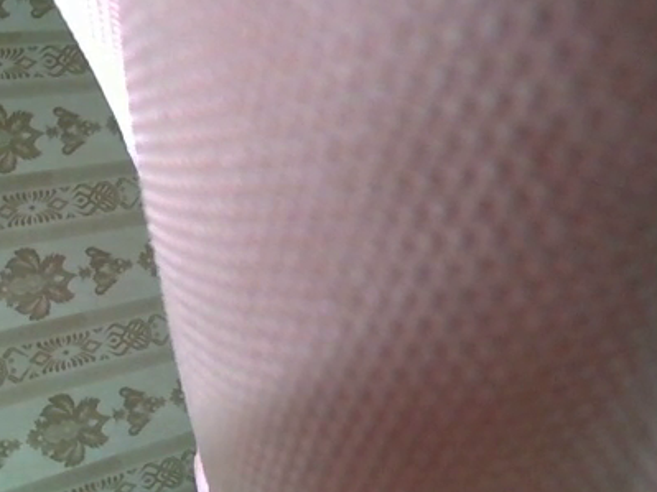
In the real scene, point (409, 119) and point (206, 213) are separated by 17 mm, point to point.
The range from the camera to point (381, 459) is 49 mm.
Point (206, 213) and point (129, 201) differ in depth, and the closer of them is point (206, 213).
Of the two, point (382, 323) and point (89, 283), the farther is point (89, 283).
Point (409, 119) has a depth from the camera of 43 mm.
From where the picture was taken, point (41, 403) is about 579 mm away.
